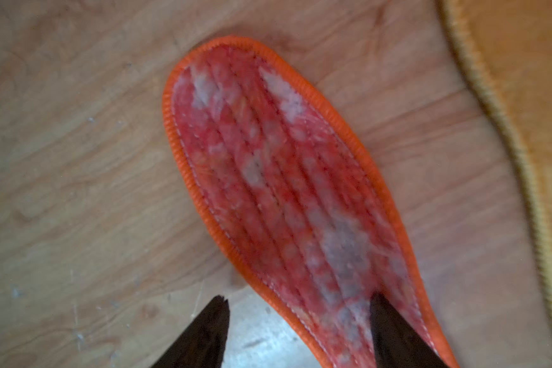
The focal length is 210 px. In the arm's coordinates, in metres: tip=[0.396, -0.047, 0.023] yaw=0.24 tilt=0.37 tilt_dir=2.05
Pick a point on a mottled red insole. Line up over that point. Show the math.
Mottled red insole: pixel (294, 205)
Where the gripper would land: (299, 303)
Gap right in the picture ≈ -0.003 m
Gap up in the picture ≈ 0.043 m
Picture right, in the arm's axes = (cos(yaw), sin(yaw)) = (cos(0.24), sin(0.24)) = (0.971, 0.238)
Picture up, in the arm's axes = (-sin(yaw), cos(yaw)) = (-0.238, 0.971)
Move = gap right × picture right + gap up × picture up = -0.003 × (0.971, 0.238) + 0.043 × (-0.238, 0.971) = (-0.013, 0.041) m
Target = tip + move = (0.396, -0.047) + (-0.013, 0.041) = (0.383, -0.006) m
Length of the move = √((-0.013)² + 0.041²) = 0.043 m
Already lined up (within 0.02 m)? 0.043 ≥ 0.02, so no
